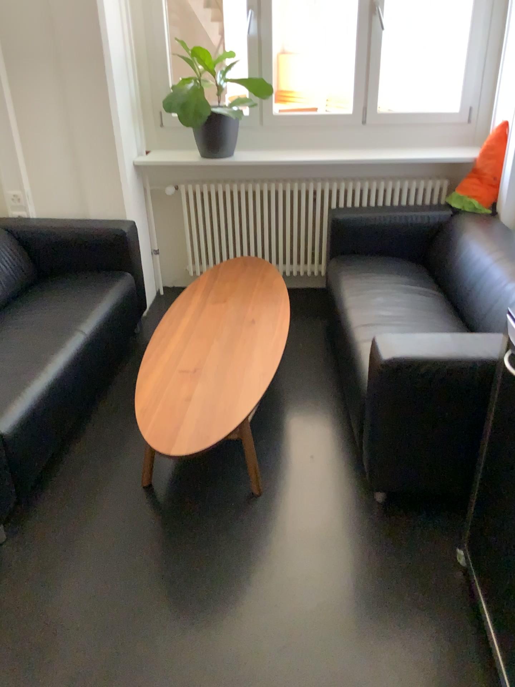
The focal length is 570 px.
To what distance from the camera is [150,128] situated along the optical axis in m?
3.48

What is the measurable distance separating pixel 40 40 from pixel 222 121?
1011 millimetres

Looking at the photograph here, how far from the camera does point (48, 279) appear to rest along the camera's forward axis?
309 centimetres

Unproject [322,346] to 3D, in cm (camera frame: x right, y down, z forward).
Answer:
(37, 6, 321)

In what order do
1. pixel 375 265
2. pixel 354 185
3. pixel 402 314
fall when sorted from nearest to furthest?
pixel 402 314, pixel 375 265, pixel 354 185

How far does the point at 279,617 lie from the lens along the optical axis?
168cm

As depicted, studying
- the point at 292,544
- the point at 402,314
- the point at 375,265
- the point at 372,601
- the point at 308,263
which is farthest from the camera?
the point at 308,263

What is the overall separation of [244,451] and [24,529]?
32.5 inches

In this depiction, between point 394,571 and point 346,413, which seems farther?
point 346,413

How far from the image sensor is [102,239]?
9.94 ft

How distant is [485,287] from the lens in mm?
2326

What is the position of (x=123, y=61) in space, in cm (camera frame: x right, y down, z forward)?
(-73, -150, 311)

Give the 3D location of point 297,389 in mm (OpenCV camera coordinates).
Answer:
(203, 260, 2787)

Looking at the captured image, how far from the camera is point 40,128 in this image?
3082 millimetres

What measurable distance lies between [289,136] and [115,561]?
2612 mm

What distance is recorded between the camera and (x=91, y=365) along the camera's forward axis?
2602mm

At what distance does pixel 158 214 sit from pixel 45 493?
196 centimetres

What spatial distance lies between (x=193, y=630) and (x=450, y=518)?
96 centimetres

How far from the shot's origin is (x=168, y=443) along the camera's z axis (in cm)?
179

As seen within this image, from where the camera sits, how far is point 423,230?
10.6 feet

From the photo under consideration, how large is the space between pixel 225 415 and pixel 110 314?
3.53 ft

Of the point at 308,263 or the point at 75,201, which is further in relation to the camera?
the point at 308,263
